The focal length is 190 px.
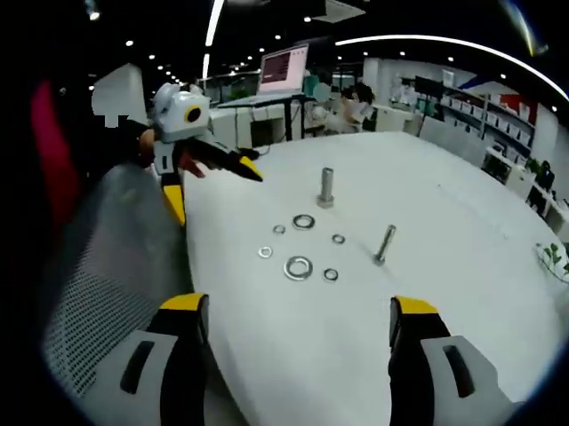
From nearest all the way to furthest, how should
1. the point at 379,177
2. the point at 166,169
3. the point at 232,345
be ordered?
the point at 232,345, the point at 166,169, the point at 379,177

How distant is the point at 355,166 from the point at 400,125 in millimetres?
3499

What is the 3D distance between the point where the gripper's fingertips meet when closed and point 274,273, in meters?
0.10

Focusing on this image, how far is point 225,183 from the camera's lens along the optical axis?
41.0 centimetres

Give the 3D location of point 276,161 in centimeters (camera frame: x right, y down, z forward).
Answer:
(-3.9, -14.9, 49.5)

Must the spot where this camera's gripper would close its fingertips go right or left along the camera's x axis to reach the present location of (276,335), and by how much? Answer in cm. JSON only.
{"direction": "left", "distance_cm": 1.9}

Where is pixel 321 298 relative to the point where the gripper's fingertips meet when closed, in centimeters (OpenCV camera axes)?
(2.9, 2.9, 6.8)

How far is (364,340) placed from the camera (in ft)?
0.49

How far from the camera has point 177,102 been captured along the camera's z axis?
0.16 m

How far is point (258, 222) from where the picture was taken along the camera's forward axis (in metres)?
0.30

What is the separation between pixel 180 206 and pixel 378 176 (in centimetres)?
42.9

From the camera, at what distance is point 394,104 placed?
11.078ft

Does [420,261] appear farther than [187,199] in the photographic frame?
No

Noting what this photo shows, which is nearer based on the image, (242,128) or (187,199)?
(187,199)

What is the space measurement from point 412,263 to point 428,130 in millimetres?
1104

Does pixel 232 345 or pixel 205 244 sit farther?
pixel 205 244

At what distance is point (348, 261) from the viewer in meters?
0.23

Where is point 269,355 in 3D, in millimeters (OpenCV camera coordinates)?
(-21, 132, 144)

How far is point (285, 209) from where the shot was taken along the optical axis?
12.78 inches

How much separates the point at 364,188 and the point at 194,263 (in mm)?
348

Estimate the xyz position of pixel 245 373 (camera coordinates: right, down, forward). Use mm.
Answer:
(-43, 146, 127)

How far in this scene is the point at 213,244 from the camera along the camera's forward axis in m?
0.26

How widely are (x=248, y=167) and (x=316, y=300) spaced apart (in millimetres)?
207

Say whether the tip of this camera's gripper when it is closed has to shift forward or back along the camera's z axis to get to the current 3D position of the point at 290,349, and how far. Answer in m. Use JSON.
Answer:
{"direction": "forward", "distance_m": 0.024}

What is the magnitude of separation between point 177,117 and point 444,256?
16.62 inches

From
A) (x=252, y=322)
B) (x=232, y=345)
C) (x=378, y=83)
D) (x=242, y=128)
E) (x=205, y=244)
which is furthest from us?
(x=378, y=83)

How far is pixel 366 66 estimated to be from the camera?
127.21 inches
